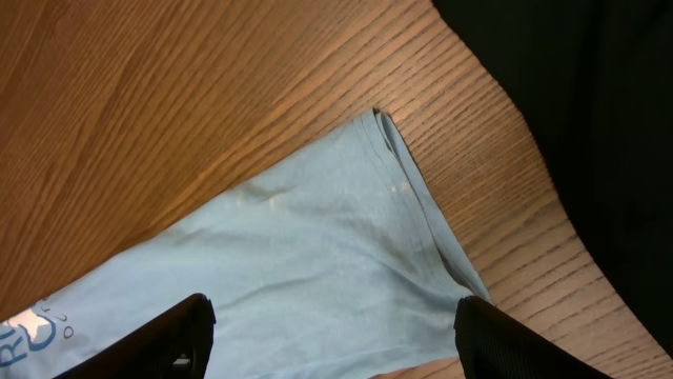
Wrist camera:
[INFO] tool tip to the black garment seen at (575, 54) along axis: 5 inches
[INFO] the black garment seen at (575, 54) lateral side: Right
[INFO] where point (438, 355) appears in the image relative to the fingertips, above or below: Below
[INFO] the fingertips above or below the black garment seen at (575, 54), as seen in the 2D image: Below
